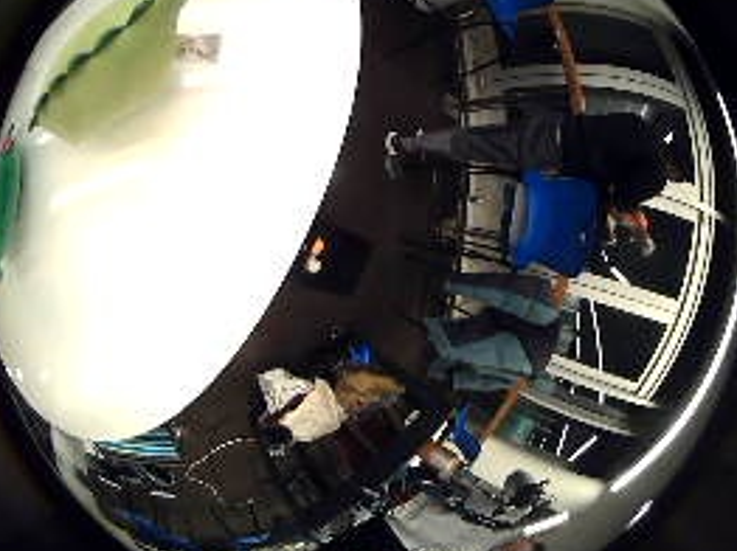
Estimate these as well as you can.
Depth estimate for the surface at [299, 260], please. Reply in plain English.
Answer:
Looks like 90.4 cm.
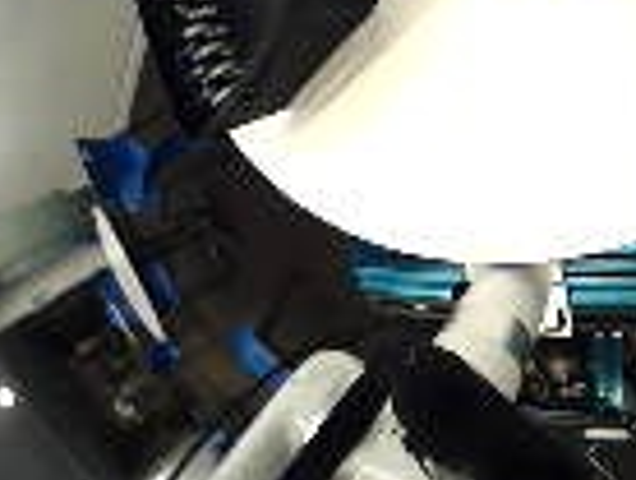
Depth estimate for the surface at [518, 371], please. Reply in plain English.
Answer:
Looks like 27.2 cm.
